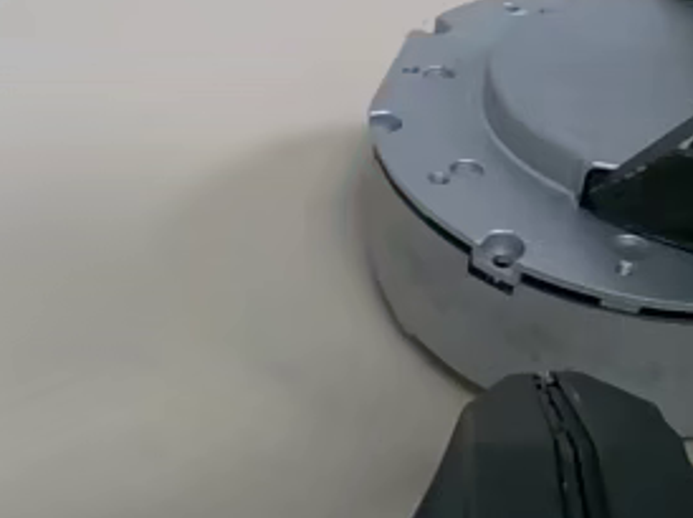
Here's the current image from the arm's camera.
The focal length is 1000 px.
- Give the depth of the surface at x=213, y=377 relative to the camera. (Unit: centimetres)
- Its depth is about 15.7cm.
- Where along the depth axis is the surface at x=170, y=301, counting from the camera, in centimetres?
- It's roughly 16.8cm from the lens.
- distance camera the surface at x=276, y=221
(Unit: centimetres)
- It's about 18.4cm away.
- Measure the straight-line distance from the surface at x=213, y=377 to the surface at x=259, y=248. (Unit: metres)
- Estimated: 0.030m.
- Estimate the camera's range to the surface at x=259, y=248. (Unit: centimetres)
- The surface at x=259, y=248 sits about 17.8cm away.
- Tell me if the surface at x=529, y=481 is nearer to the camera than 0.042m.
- No
